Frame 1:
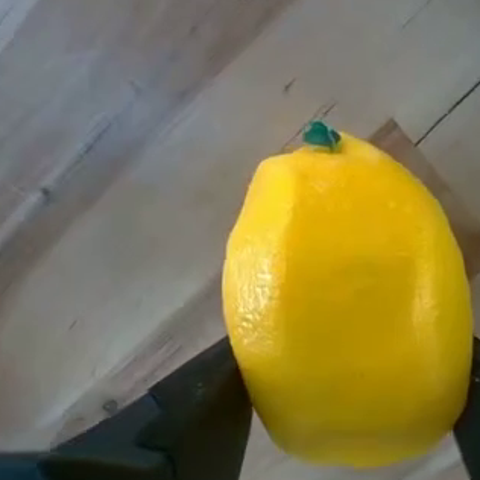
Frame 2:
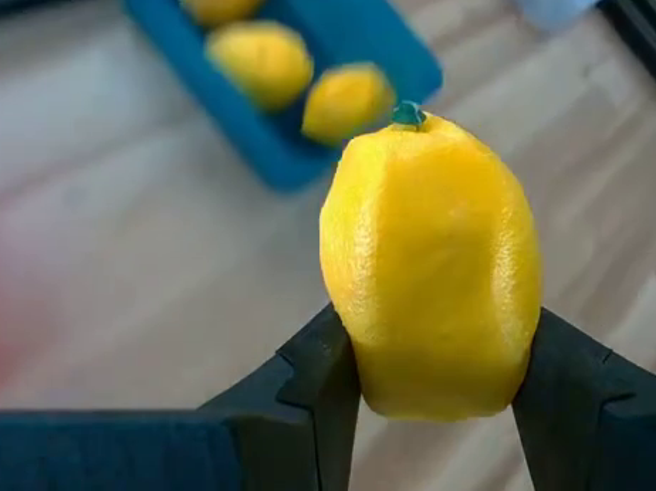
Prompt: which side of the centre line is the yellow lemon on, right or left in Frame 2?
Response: right

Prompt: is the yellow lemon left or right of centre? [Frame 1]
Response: right

